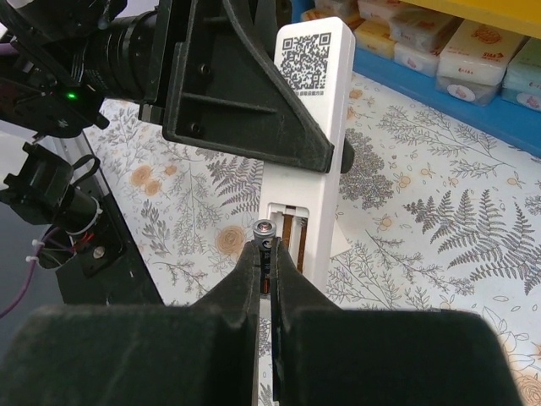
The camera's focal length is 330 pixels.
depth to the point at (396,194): 389 millimeters
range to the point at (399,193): 389 millimeters
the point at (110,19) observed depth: 205 millimeters
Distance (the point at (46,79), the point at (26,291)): 403 millimeters
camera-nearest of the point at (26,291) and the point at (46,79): the point at (46,79)
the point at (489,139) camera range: 386 millimeters
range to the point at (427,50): 419 millimeters
